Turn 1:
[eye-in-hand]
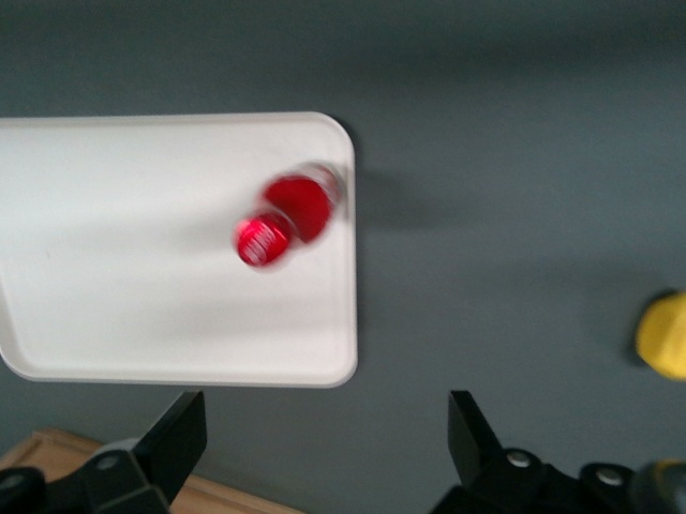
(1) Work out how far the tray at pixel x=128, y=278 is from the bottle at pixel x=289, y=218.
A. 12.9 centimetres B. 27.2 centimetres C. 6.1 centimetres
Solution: B
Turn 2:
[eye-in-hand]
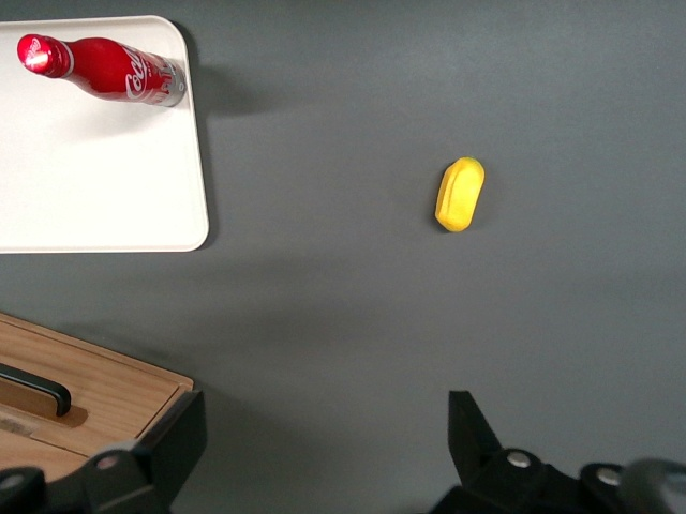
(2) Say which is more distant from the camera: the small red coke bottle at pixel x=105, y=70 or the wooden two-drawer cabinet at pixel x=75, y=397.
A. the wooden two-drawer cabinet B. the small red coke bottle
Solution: A
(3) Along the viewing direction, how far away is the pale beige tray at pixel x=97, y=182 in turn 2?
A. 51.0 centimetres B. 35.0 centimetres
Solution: A
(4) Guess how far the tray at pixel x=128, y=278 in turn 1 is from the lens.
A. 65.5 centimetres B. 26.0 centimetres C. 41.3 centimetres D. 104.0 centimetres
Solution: C
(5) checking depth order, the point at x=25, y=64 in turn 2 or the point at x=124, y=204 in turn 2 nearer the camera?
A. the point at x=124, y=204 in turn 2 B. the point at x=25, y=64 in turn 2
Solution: B
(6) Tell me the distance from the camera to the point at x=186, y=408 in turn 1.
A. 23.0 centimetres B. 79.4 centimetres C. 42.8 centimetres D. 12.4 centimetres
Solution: D
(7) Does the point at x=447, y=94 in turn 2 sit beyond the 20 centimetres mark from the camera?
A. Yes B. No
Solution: A
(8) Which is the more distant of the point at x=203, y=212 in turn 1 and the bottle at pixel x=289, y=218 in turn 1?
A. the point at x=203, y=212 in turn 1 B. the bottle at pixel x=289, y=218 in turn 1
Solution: A
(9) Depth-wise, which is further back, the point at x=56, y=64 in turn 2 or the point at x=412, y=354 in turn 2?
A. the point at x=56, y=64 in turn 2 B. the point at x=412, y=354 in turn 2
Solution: B
